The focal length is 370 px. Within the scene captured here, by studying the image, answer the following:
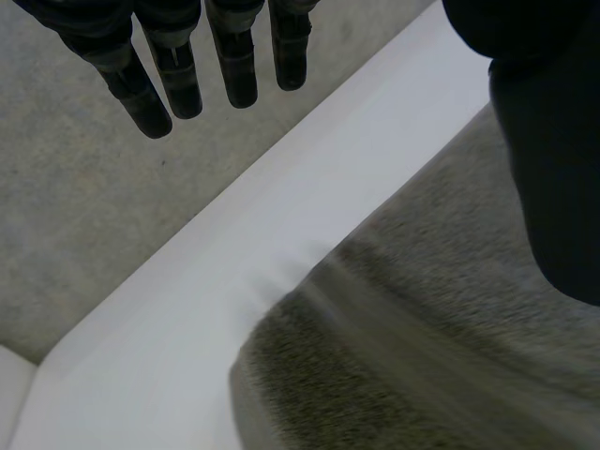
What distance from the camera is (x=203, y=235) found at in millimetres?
532

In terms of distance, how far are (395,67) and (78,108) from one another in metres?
0.485

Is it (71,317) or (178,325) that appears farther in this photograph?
(71,317)

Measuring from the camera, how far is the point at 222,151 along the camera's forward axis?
63.5 cm

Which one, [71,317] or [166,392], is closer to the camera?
[166,392]

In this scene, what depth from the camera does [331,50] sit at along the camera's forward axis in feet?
2.240

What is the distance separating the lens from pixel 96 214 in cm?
57.1

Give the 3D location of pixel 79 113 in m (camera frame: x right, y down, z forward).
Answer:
(-0.324, -0.167, 0.534)

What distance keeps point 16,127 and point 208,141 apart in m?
0.265

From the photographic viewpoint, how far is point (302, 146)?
1.861 ft

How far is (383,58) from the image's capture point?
65.9 centimetres

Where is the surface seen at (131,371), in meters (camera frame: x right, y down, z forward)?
(-0.171, 0.145, 0.370)

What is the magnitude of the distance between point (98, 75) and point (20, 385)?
1.479ft

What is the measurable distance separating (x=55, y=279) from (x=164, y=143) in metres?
0.270

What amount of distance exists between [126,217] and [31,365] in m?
0.260

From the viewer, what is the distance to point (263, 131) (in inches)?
25.93

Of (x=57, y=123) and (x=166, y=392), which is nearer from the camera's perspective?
(x=166, y=392)

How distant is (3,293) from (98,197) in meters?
0.195

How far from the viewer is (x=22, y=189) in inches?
20.62

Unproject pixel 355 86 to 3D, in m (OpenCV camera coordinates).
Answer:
(0.095, -0.245, 0.635)

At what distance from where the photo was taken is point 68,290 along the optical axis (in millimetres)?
577
